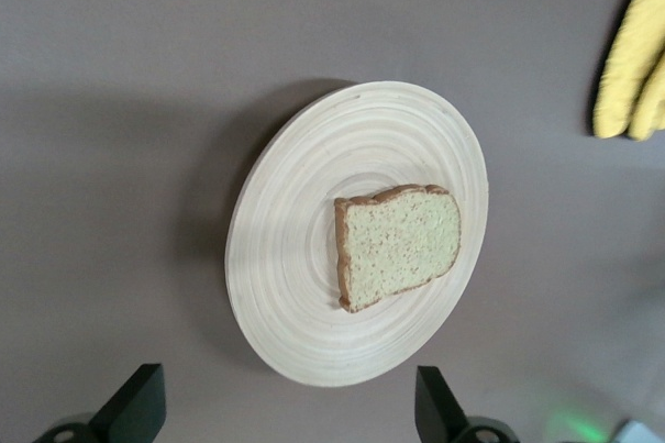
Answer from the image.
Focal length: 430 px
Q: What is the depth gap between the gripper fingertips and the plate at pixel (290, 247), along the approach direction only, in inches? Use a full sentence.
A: Projected onto the approach axis, the distance from the fingertips to the plate at pixel (290, 247) comes to 9 in.
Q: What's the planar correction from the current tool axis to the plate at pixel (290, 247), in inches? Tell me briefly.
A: Go 1 in left and 1 in up.
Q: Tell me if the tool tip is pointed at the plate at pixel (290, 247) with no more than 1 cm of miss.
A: Nope
